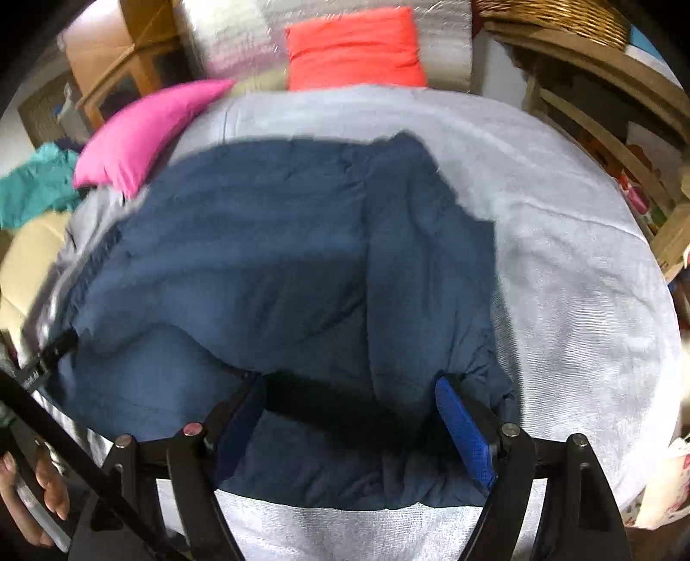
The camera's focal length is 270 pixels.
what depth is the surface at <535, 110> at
584 mm, roughly.
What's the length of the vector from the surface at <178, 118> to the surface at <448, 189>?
That's roughly 623 mm.
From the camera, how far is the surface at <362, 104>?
The depth is 426 mm.
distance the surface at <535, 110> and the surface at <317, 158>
Approximately 976 mm.
